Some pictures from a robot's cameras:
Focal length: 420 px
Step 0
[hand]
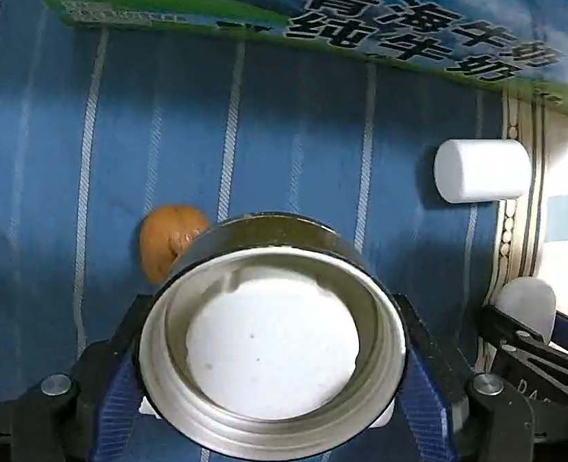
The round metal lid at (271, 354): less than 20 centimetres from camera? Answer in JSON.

{"estimate": true}

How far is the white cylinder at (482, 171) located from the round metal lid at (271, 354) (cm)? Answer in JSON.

{"estimate_cm": 14.5}

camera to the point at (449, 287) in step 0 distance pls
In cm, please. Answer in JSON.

{"estimate_cm": 21.9}

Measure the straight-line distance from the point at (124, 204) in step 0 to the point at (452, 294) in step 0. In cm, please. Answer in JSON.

{"estimate_cm": 17.9}

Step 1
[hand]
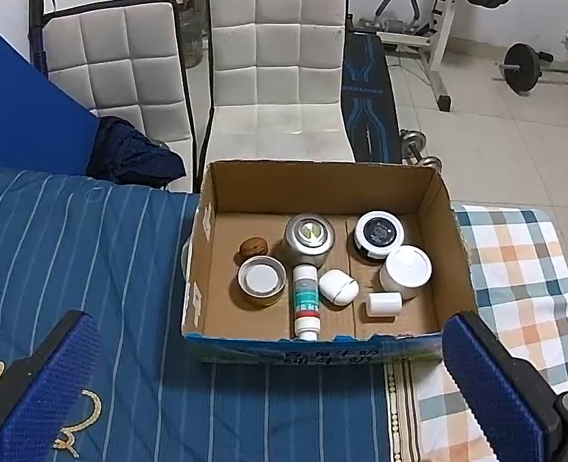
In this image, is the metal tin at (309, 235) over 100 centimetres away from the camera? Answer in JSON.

{"estimate": false}

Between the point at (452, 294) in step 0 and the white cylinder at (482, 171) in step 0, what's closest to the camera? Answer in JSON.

{"estimate": "white cylinder at (482, 171) in step 0"}

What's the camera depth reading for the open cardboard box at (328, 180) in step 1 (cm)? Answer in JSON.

{"estimate_cm": 58.0}

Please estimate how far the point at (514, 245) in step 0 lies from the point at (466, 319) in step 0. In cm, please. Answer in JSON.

{"estimate_cm": 5.3}

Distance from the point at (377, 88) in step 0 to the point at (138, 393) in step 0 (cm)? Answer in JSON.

{"estimate_cm": 17.5}

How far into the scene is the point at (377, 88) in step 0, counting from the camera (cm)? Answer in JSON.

{"estimate_cm": 19.9}

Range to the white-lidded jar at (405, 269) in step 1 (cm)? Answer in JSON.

{"estimate_cm": 54.8}

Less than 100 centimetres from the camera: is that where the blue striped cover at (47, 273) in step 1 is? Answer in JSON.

{"estimate": true}

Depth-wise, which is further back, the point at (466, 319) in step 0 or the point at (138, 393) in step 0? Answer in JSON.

{"estimate": "point at (466, 319) in step 0"}

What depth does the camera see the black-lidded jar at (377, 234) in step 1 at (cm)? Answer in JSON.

{"estimate_cm": 59.1}

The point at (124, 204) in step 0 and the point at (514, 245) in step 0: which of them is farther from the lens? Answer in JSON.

{"estimate": "point at (514, 245) in step 0"}

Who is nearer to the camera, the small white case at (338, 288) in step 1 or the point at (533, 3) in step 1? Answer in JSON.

{"estimate": "small white case at (338, 288) in step 1"}

